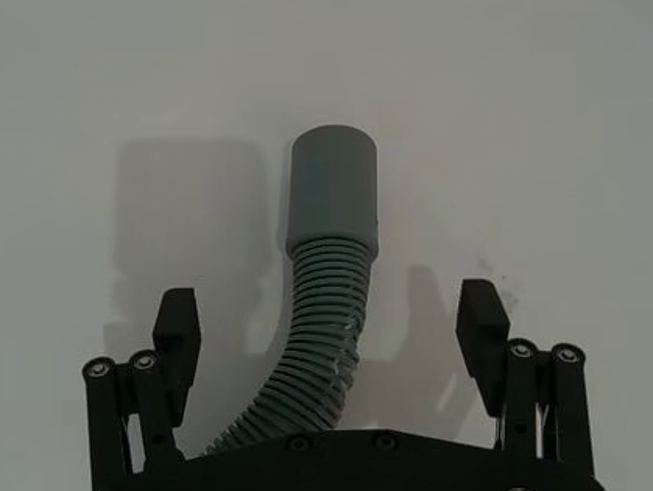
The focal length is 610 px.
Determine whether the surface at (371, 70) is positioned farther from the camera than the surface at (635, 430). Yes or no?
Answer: Yes
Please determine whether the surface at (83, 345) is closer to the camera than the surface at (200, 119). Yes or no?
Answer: Yes
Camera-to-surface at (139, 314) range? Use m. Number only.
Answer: 0.193
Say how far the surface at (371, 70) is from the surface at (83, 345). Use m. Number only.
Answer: 0.142
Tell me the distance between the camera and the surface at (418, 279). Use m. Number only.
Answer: 0.207
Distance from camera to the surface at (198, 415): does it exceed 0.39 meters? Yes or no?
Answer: No
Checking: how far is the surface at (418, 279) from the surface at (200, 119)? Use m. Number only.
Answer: 0.096
